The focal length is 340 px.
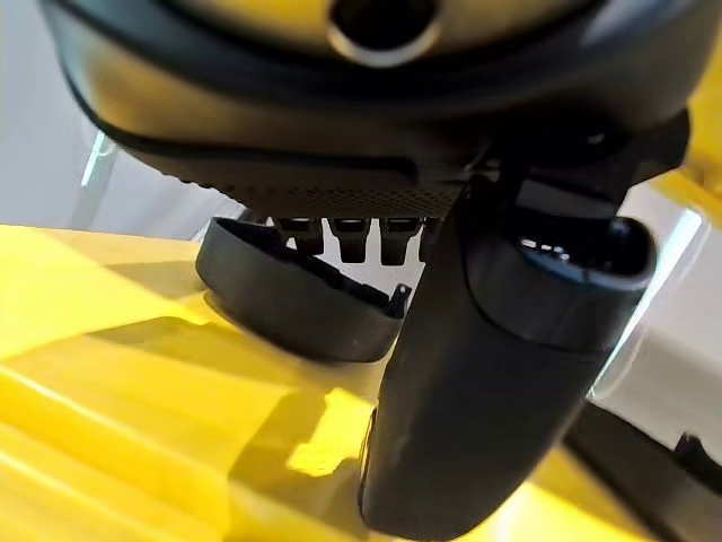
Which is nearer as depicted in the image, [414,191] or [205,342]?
[414,191]

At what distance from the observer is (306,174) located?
0.219ft

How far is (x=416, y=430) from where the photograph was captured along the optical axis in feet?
0.239

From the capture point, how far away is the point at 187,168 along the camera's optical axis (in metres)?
0.065

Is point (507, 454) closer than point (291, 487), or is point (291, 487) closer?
point (507, 454)

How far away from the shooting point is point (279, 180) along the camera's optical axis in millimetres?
71

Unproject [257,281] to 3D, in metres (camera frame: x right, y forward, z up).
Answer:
(-0.061, 0.175, 0.001)

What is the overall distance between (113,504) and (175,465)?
0.015 meters

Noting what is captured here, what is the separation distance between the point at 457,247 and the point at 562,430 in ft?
0.133

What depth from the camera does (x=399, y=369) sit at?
75mm

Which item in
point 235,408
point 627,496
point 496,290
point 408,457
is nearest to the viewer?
point 496,290

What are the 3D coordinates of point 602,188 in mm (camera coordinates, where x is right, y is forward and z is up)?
(36, 54, 15)

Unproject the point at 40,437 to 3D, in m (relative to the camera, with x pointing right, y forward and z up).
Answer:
(-0.091, 0.092, -0.041)

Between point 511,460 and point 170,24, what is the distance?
3.52 inches

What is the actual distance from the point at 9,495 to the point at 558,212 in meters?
0.136

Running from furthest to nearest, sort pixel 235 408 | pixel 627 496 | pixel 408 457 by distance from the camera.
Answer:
pixel 627 496, pixel 235 408, pixel 408 457

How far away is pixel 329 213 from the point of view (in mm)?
94

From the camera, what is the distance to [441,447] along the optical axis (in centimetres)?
7.2

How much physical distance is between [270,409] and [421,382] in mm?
85

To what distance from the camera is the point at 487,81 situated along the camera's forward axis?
0.047 metres

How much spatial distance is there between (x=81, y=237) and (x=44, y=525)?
169 millimetres

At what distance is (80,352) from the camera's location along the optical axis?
113 millimetres

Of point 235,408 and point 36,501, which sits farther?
point 235,408
